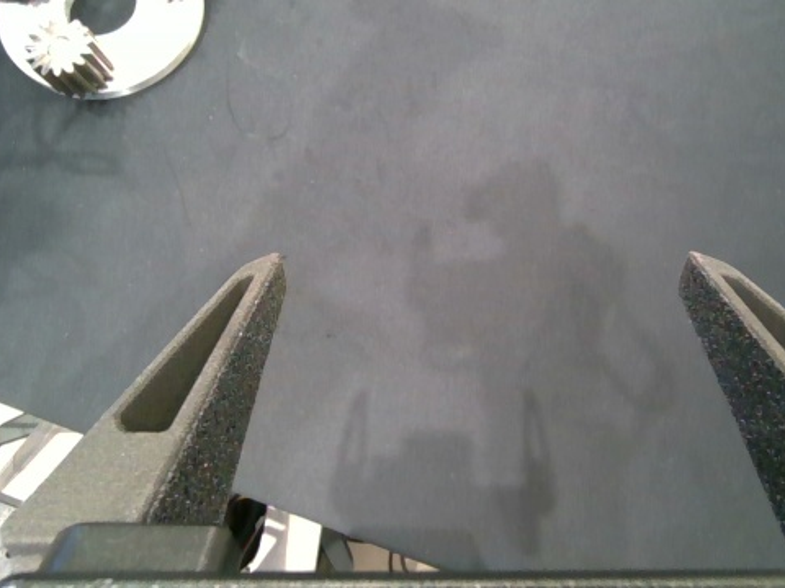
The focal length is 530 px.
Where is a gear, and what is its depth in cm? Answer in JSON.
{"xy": [69, 59], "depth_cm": 34.3}
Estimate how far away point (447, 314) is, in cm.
33.5
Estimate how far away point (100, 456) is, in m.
0.07
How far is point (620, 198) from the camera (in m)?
0.35
